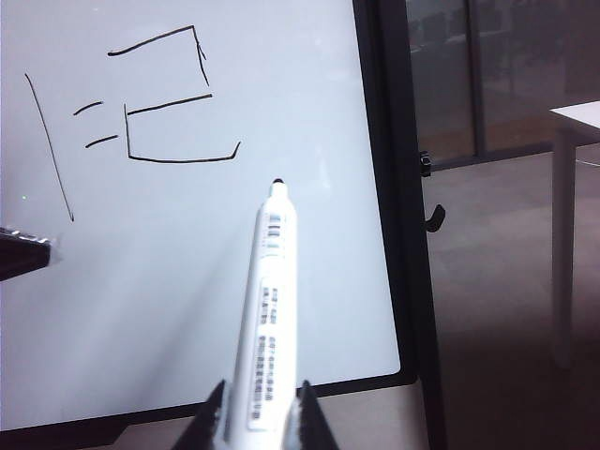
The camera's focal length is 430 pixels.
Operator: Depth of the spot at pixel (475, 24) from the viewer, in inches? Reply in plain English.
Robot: The spot at pixel (475, 24) has a depth from the camera of 102.8 inches.
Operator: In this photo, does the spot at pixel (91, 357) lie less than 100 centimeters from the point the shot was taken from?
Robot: Yes.
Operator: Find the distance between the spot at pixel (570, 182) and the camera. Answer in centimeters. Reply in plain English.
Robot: The estimated depth of the spot at pixel (570, 182) from the camera is 101.0 centimeters.
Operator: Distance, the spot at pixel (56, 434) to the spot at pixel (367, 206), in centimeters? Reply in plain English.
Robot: distance from the spot at pixel (56, 434) to the spot at pixel (367, 206) is roughly 42.1 centimeters
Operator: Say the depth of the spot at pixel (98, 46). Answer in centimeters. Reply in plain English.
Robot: The camera sees the spot at pixel (98, 46) at a depth of 33.7 centimeters.
